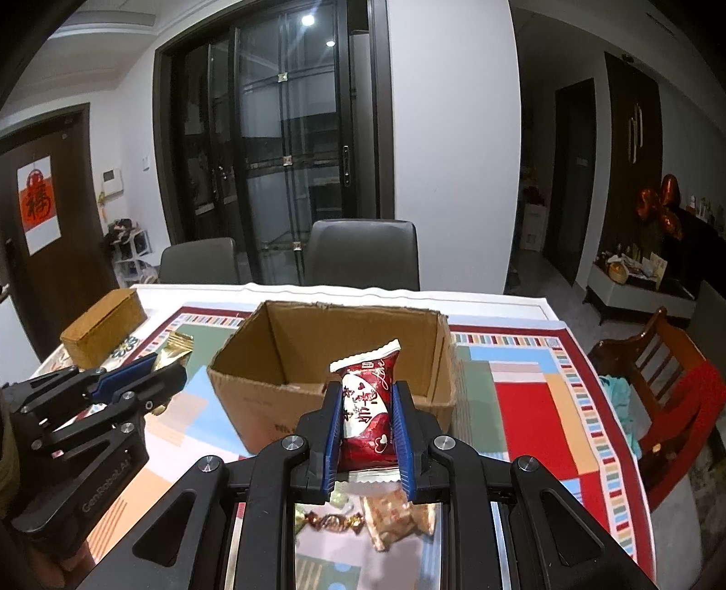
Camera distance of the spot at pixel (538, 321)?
0.546 m.
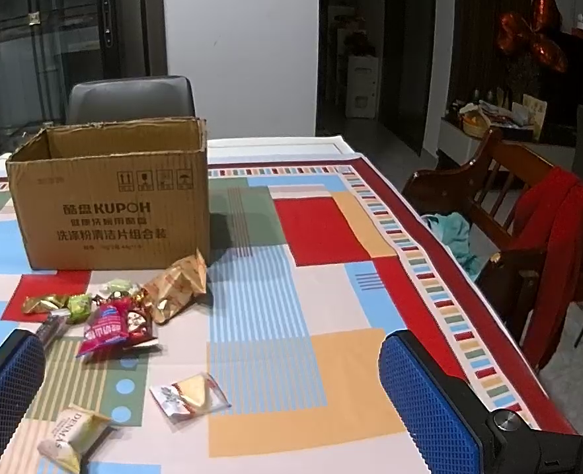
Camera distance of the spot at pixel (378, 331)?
0.417 m.
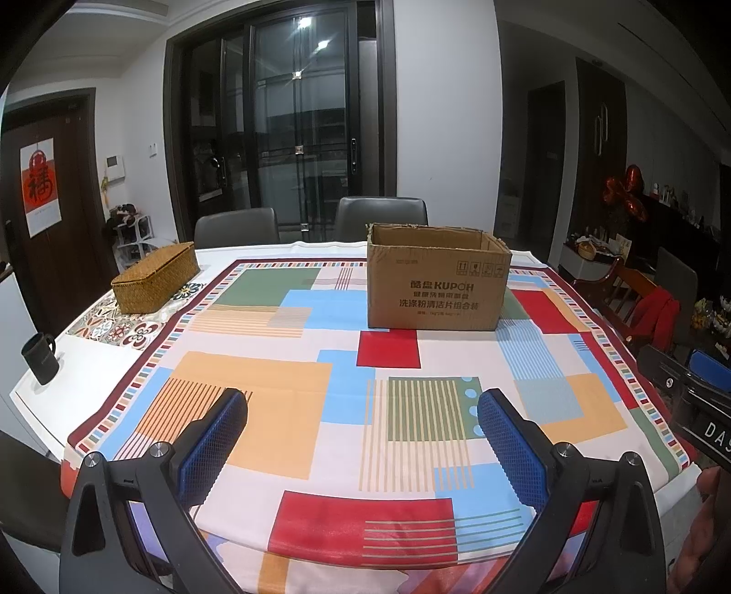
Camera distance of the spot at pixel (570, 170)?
1.865 m.
